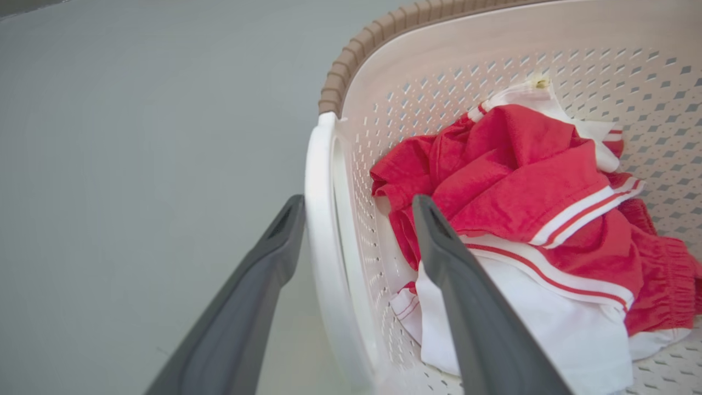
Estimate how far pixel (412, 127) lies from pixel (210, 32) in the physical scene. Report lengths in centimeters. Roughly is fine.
29 centimetres.
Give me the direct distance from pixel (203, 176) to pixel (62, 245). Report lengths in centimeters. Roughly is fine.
16 centimetres.
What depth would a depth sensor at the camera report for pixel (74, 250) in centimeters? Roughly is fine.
25 centimetres.
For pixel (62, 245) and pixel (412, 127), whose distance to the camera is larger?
Pixel (62, 245).
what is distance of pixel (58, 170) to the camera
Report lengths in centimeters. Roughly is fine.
27 centimetres.
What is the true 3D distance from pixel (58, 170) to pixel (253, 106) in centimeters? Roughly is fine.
22 centimetres.
